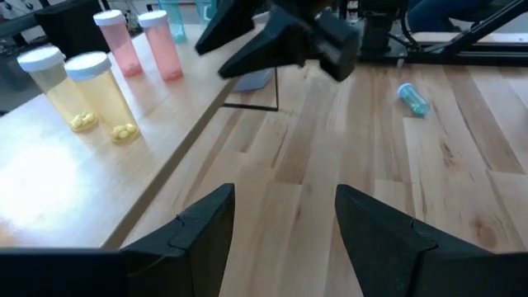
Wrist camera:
**Question:** If this were one lens of a stereo pair, which would show the larger disparity between left and right images: the white cap located at (87, 65) or the pink bottle located at (110, 21)?
**Answer:** the white cap

**Question:** A gripper starting at the camera moves straight at a fixed speed. Which of the pink bottle located at (110, 21) or the white cap located at (87, 65) takes less time to reach?
**Answer:** the white cap

**Question:** In a sideways sweep starting at the far right edge of the camera view, does the gripper line up with the pink bottle located at (110, 21) after or before its current spot?
**Answer:** after

